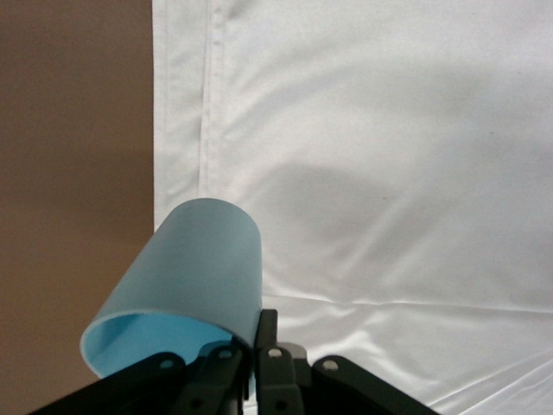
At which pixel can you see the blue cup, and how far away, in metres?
(199, 269), 0.133 metres

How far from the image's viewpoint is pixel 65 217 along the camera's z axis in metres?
0.325

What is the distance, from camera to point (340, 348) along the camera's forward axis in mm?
386

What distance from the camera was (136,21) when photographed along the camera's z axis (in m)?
0.254

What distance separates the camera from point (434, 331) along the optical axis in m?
0.373

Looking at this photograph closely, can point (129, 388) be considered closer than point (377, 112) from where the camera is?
Yes

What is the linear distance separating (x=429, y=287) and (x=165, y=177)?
28.6cm

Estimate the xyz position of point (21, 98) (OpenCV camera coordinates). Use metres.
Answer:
(-0.217, -0.094, 0.279)

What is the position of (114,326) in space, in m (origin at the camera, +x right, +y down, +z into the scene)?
(-0.075, 0.052, 0.151)

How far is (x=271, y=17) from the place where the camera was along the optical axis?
24.9 cm

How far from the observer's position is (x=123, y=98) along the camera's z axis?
27.7 cm

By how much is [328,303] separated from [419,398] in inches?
7.67

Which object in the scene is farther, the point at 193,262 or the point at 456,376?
the point at 456,376

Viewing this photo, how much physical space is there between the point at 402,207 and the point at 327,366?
231 mm

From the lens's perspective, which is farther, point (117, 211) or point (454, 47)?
point (117, 211)

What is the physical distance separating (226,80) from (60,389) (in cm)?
44.3

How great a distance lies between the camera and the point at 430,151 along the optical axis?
28.8 cm

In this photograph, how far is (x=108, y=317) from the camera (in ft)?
0.383
